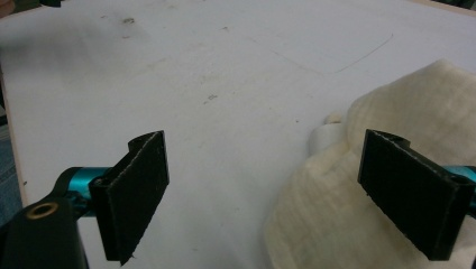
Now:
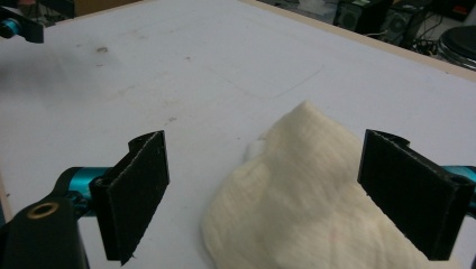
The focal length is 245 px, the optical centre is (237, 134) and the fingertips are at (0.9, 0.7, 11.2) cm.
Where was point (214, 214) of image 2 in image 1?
[284, 223]
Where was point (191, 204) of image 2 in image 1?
[245, 205]
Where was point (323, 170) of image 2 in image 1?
out of view
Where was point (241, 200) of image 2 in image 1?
[325, 205]
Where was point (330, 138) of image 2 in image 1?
out of view
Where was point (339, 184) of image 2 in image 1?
out of view
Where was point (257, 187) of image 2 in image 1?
[347, 188]
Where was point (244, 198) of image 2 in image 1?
[328, 204]
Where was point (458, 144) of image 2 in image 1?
out of view
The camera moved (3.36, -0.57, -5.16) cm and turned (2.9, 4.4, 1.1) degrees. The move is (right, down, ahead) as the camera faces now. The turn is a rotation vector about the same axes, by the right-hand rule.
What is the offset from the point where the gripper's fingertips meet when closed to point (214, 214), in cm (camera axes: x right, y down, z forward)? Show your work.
In image 1: (284, 223)
Lens distortion: small
Without the rotation = (284, 223) rotated by (-2.9, -4.4, -1.1) degrees = (267, 235)
Parallax in x = 267 − 214 = 53 px
Pixels from centre = 267 − 237 = 30 px
Depth = (focal length × move right − pixels from centre × move ahead) / parallax = (245 × 3.36 − 30 × (-5.16)) / 53 = (823.2 − (-154.8)) / 53 = 978 / 53 = 18.5 cm
Right of the camera = (x − centre x) × depth / focal length = (214 − 237) × 18.5 / 245 = -1.7 cm
Down from the camera = (y − centre y) × depth / focal length = (214 − 134) × 18.5 / 245 = 6.0 cm
Offset = (right, down, depth) − fingertips = (-1.7, 6.0, 18.5) − (0.9, 0.7, 11.2) = (-2.6, 5.3, 7.3) cm
Between the fingers? no
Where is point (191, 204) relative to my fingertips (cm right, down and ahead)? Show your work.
In image 1: (245, 205)
Lens distortion: small
Without the rotation = (245, 205) rotated by (-2.9, -4.4, -1.1) degrees = (228, 219)
Parallax in x = 228 − 191 = 37 px
Pixels from centre = 228 − 237 = -9 px
Depth = (focal length × move right − pixels from centre × move ahead) / parallax = (245 × 3.36 − (-9) × (-5.16)) / 37 = (823.2 − 46.44) / 37 = 776.76 / 37 = 21.0 cm
Right of the camera = (x − centre x) × depth / focal length = (191 − 237) × 21.0 / 245 = -3.9 cm
Down from the camera = (y − centre y) × depth / focal length = (204 − 134) × 21.0 / 245 = 6.0 cm
Offset = (right, down, depth) − fingertips = (-3.9, 6.0, 21.0) − (0.9, 0.7, 11.2) = (-4.8, 5.3, 9.8) cm
Between the fingers? no
